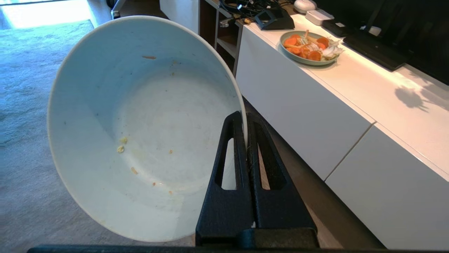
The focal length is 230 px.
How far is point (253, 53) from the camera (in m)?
0.871
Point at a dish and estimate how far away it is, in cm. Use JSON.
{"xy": [310, 48], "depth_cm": 71.9}
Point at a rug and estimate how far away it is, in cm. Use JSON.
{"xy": [44, 219], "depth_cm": 72.2}
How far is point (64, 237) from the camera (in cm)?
69.1
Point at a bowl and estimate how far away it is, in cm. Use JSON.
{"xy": [138, 171], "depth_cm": 18.2}
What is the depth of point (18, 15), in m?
1.583
